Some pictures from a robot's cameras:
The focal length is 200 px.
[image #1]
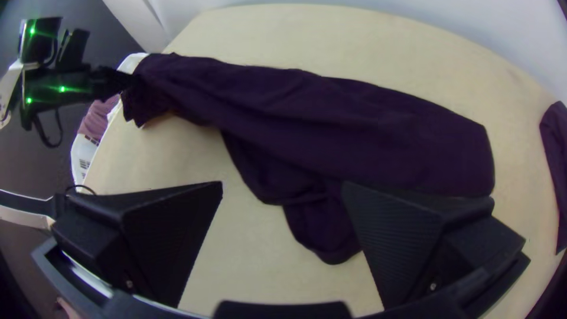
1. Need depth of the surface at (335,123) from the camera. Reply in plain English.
The camera is separated from the surface at (335,123) by 8.1 inches.
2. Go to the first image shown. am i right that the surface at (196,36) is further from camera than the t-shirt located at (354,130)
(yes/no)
yes
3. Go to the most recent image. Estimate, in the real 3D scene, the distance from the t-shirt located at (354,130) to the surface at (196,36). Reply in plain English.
The straight-line distance between the t-shirt located at (354,130) and the surface at (196,36) is 19.8 inches.
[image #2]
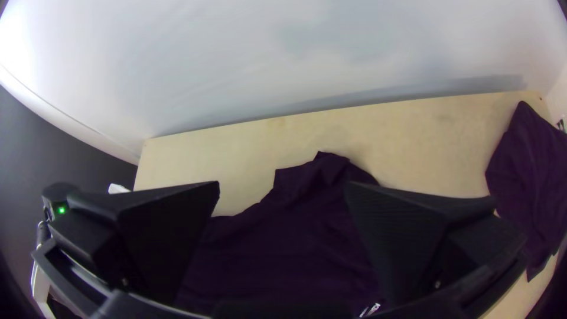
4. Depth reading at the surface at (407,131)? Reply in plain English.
The surface at (407,131) is at a depth of 10.8 inches.
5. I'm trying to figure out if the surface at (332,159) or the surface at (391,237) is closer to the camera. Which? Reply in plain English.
Of the surface at (391,237) and the surface at (332,159), the one nearer the lens is the surface at (391,237).
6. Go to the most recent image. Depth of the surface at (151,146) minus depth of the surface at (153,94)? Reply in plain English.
From the camera, the surface at (151,146) is more distant than the surface at (153,94) by 8.3 inches.
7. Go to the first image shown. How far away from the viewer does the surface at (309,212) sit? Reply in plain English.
The estimated depth of the surface at (309,212) from the camera is 7.9 inches.
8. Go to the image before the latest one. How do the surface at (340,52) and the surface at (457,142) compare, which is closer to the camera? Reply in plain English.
The surface at (340,52) and the surface at (457,142) differ in depth, and the closer of them is the surface at (457,142).
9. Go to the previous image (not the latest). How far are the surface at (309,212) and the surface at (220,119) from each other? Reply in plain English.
The surface at (220,119) lies at a distance from the surface at (309,212) of about 5.9 inches.
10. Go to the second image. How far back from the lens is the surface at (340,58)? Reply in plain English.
The z-distance from the camera to the surface at (340,58) is 11.7 inches.
